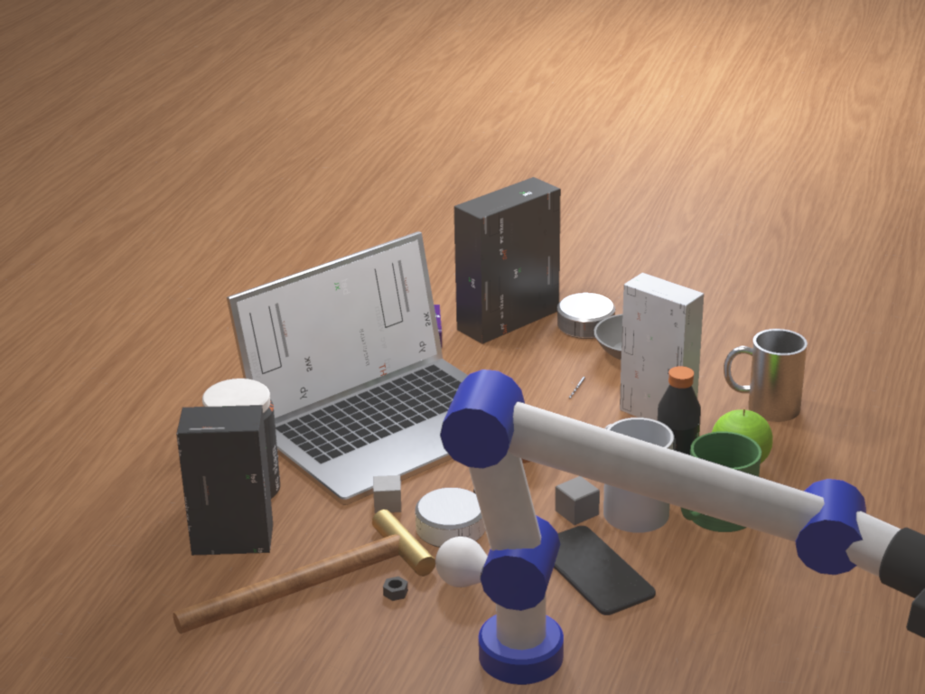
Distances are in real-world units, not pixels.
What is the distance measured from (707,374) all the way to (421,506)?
0.534 meters

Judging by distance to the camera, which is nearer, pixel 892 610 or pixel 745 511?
pixel 745 511

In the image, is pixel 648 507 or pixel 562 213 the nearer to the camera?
pixel 648 507

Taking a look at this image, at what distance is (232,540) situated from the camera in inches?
76.03

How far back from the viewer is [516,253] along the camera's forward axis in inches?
92.44

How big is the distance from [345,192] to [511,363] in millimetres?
669

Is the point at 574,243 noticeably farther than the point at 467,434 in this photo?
Yes

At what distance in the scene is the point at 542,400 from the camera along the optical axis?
223.4cm

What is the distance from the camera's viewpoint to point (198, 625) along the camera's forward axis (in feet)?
5.946

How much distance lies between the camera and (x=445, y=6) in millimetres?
3758

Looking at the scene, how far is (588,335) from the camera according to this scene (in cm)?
237.5

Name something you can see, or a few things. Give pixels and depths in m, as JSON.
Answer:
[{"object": "bulb", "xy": [461, 562], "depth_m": 1.844}, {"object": "box", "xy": [657, 341], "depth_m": 2.115}]

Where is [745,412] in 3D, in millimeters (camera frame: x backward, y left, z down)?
(-2064, -358, 83)

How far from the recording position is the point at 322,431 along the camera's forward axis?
215.2 cm

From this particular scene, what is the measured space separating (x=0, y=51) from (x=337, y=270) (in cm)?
168.0

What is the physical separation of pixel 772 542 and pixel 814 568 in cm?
24.6

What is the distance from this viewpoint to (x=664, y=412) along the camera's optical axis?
6.507 ft

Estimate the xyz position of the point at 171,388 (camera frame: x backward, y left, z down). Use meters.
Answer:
(-2.282, 0.408, 0.058)
